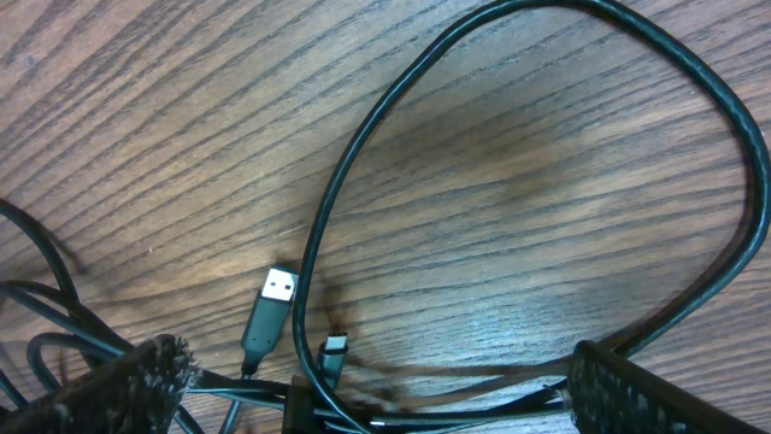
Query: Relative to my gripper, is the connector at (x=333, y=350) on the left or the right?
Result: left
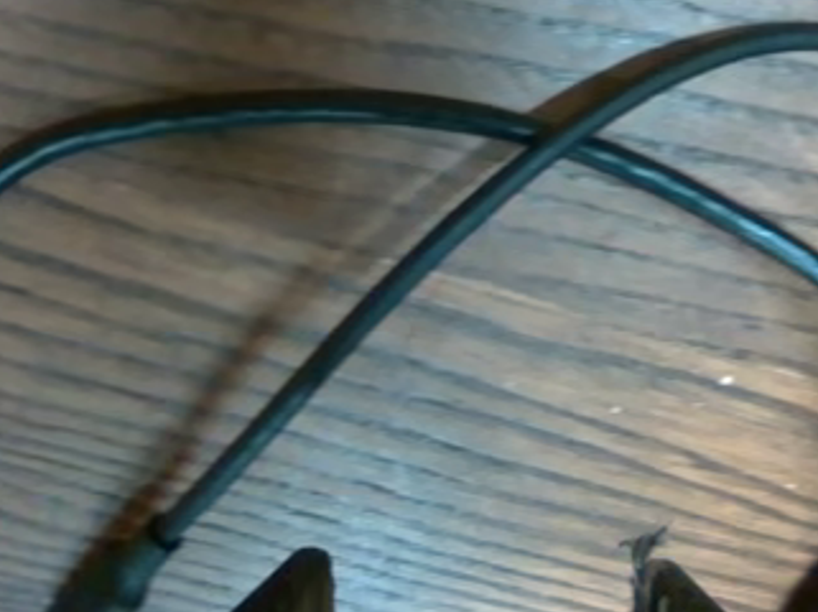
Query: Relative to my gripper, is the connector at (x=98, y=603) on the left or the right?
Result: left
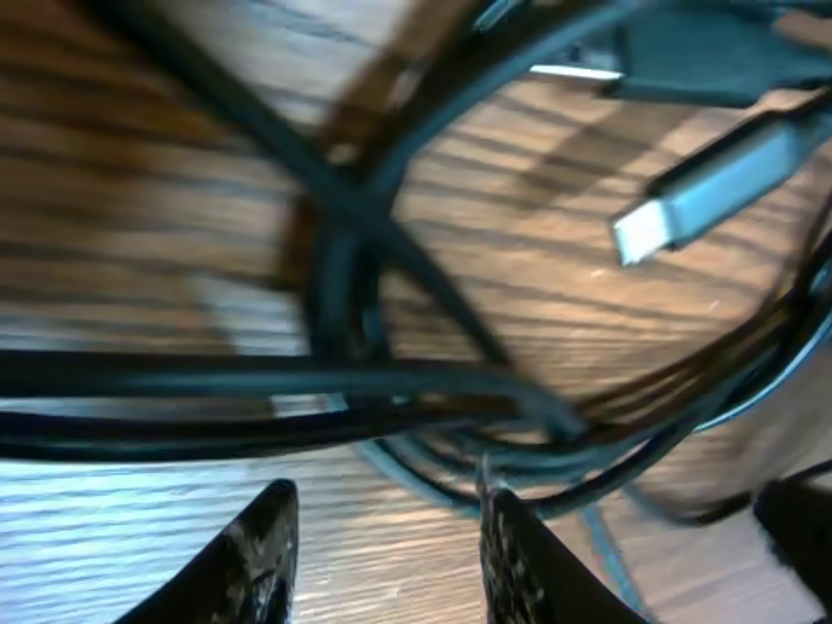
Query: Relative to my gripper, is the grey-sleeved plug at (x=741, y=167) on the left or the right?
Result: right
